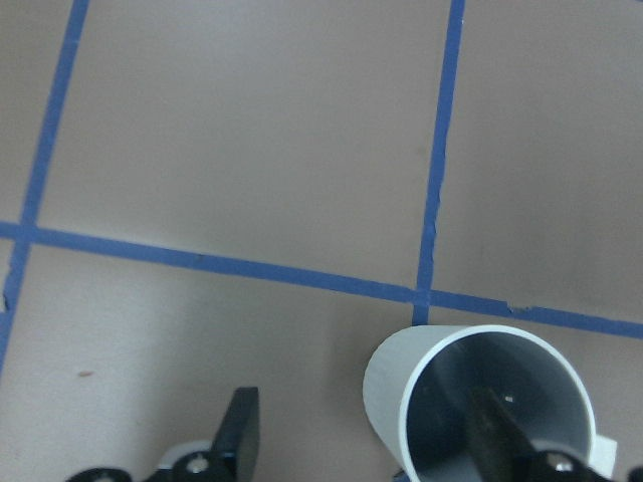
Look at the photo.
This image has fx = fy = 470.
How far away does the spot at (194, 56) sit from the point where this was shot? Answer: 0.296 meters.
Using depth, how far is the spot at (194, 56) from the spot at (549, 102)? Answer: 0.236 meters.
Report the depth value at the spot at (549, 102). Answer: 0.313 meters.
